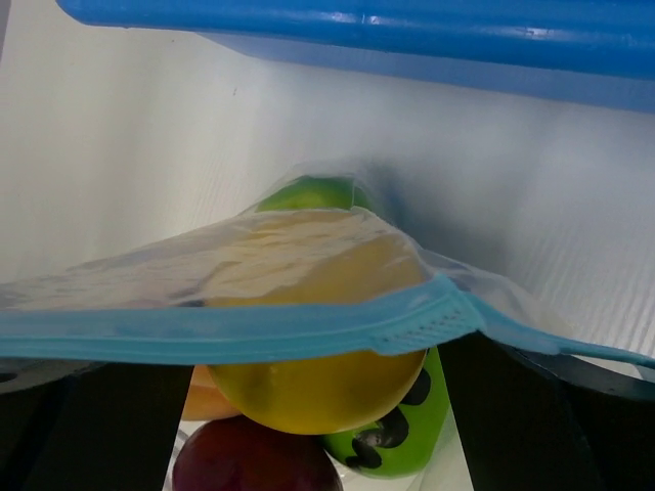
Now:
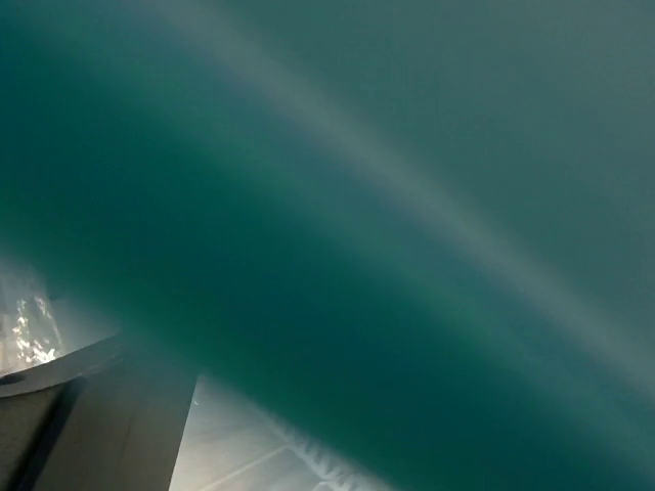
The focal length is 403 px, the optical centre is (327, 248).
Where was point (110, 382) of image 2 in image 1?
on the gripper
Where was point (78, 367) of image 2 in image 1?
on the gripper
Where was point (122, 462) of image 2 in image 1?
on the gripper
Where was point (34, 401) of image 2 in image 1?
on the gripper
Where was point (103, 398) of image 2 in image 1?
on the gripper
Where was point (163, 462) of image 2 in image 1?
on the gripper
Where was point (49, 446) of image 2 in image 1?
on the gripper
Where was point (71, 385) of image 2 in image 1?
on the gripper
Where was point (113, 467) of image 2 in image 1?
on the gripper
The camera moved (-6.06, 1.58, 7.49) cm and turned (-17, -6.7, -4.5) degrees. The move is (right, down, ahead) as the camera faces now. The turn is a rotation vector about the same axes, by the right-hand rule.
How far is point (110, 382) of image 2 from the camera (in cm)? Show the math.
Match in image 1: it moves with the camera, so can't triangulate
Depth ≈ 8.3 cm
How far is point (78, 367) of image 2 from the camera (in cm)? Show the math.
Match in image 1: it moves with the camera, so can't triangulate
Depth ≈ 8.1 cm
